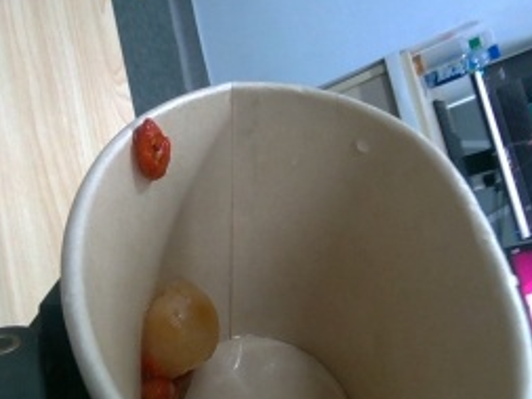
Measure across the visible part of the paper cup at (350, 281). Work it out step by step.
Real size ≈ 6.9 cm
Endpoints: (62, 281), (507, 281)
Apparent size = 507 − 62 = 445 px
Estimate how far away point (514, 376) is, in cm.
6.3
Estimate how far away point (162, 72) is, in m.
1.575
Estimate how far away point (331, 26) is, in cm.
139.9
